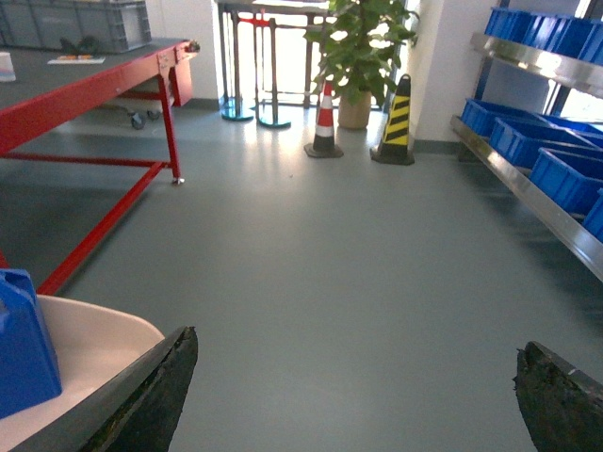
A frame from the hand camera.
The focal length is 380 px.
What depth would a depth sensor at the camera report for point x=530, y=173?
1.93 meters.
What is the distance between point x=530, y=173 and point x=57, y=111, measured point to point?
2.09 meters.
How far is point x=46, y=37 from where the picture was taken?
1.85 meters.
Estimate the true distance between point x=46, y=37 and point x=556, y=371.
2.43 meters.
Next, the distance between point x=171, y=364 and point x=83, y=45.
2.20 meters.
Is point x=83, y=45 at a shallower depth than point x=171, y=364? Yes or no?
No.
